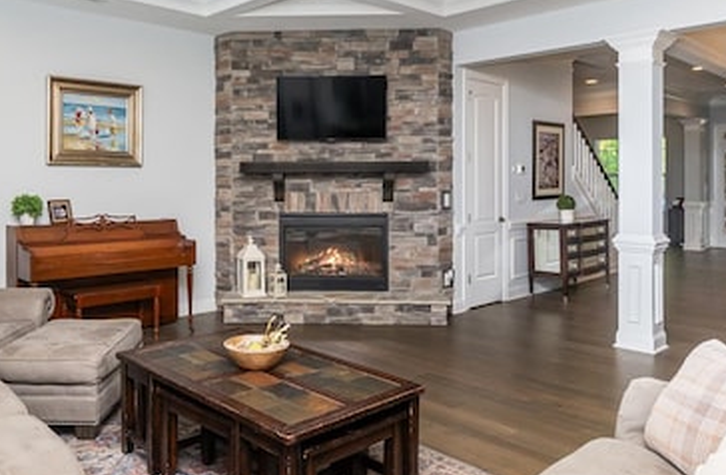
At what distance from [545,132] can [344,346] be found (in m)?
3.86

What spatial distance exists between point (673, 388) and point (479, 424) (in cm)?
147

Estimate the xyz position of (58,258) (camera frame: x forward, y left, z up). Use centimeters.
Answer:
(420, 219, -15)

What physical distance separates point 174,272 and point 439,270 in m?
2.41

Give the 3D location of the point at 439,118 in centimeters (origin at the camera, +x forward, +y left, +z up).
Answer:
(566, -69, 111)

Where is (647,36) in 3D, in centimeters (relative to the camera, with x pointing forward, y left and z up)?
(461, -208, 150)

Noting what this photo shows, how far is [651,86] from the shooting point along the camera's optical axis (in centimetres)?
474

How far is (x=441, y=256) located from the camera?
5.78m

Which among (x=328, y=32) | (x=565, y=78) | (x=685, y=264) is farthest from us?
(x=685, y=264)

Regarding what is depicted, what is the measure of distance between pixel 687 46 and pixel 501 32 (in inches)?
62.2

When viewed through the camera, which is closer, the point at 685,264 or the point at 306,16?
the point at 306,16

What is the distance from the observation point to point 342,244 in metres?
5.82

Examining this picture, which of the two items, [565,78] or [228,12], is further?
[565,78]

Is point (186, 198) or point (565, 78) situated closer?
point (186, 198)

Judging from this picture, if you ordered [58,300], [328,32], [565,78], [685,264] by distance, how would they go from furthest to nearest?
[685,264] > [565,78] > [328,32] > [58,300]

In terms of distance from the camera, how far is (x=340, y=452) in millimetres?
2189

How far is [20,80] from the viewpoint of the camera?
433 cm

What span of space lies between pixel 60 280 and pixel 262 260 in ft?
5.69

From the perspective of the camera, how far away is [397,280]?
5.75 m

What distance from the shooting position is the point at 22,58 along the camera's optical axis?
14.2 ft

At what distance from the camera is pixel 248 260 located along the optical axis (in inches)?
215

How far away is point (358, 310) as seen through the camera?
5537 millimetres

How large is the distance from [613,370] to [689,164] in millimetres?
9008
